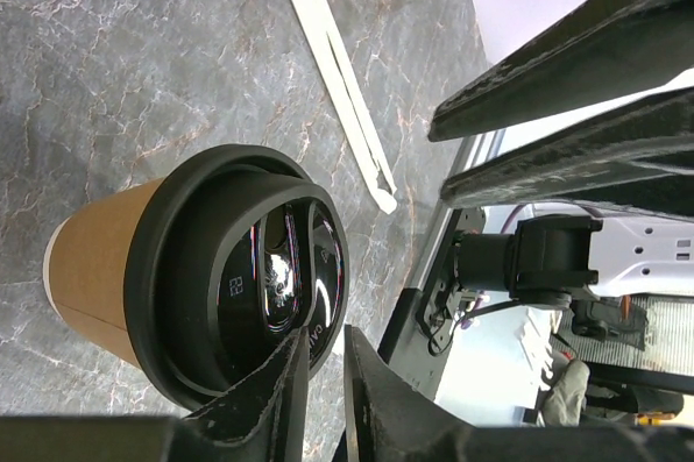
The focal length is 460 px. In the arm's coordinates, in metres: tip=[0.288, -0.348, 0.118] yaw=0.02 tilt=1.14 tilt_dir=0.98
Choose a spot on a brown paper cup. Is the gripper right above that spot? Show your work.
Brown paper cup: pixel (90, 246)
Spot straight below the gripper: (142, 312)
Error right in the image ≈ -0.047 m
Error up in the image ≈ 0.030 m
Image right, in the arm's axes = (cos(yaw), sin(yaw)) = (cos(0.02), sin(0.02)) = (1.000, 0.020)
Image up, in the arm's axes = (-sin(yaw), cos(yaw)) = (-0.020, 1.000)
Move = error right * image right + error up * image up = -0.047 * (1.000, 0.020) + 0.030 * (-0.020, 1.000) = (-0.048, 0.029) m
Target = tip + move = (0.288, -0.348) + (-0.048, 0.029) = (0.240, -0.319) m
Length of the move = sqrt((-0.048)^2 + 0.029^2) = 0.056 m
Lined up (within 0.02 m)? 0.056 >= 0.02, so no
